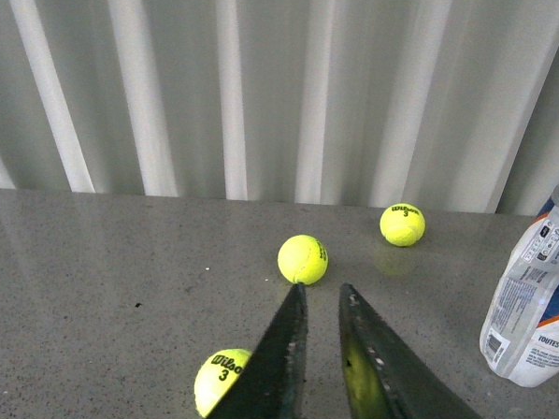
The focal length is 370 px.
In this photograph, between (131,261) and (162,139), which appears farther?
(162,139)

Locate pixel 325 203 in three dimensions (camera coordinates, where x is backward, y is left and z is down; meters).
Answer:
(-0.717, -0.089, -0.011)

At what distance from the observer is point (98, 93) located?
0.649 m

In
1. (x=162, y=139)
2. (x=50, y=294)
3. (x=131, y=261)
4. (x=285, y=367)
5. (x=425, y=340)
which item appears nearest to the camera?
(x=285, y=367)

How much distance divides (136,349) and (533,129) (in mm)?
705

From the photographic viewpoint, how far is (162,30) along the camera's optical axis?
57.2cm

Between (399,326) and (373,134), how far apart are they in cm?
34.3

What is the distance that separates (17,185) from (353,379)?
2.809 feet

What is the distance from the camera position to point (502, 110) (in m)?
0.607

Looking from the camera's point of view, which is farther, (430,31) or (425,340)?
(430,31)

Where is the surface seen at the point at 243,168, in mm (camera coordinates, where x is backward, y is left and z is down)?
(-679, 65, -73)

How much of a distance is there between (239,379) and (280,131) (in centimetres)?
61.9

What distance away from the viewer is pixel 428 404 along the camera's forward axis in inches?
2.33

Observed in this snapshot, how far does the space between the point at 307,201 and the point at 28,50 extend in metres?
0.516

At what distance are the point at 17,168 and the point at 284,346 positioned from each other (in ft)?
2.746

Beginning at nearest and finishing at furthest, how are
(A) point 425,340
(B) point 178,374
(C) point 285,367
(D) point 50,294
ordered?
(C) point 285,367, (B) point 178,374, (A) point 425,340, (D) point 50,294

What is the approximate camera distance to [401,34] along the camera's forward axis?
566mm

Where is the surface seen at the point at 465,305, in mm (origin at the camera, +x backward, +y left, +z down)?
(-490, -249, 128)

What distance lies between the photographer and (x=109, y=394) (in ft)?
1.181

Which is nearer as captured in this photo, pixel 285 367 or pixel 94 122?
pixel 285 367

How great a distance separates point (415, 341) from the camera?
43.3 cm

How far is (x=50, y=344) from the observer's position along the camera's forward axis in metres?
0.408

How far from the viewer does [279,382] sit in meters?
0.063
